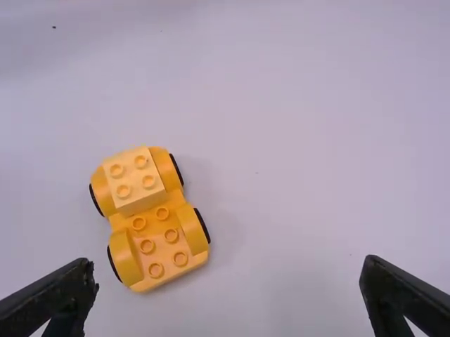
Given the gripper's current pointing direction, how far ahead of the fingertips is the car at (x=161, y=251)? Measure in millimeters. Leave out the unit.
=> 62
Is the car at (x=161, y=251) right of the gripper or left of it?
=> left
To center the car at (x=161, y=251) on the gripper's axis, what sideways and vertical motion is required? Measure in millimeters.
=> left by 41 / down by 46
